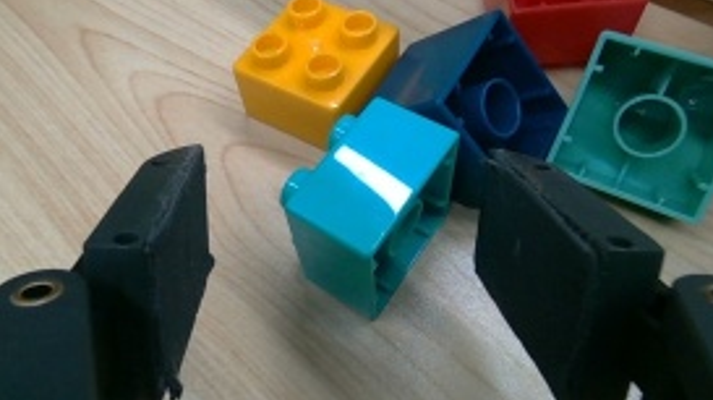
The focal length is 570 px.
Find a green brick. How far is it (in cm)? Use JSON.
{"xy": [659, 121], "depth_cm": 12.0}
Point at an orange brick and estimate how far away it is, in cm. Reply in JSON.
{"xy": [314, 61], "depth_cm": 13.7}
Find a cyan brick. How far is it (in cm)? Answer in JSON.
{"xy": [372, 202], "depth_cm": 10.2}
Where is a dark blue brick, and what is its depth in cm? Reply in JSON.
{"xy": [484, 100], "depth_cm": 12.2}
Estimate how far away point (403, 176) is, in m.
0.104
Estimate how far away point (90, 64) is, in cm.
18.1
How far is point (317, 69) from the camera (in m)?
0.138
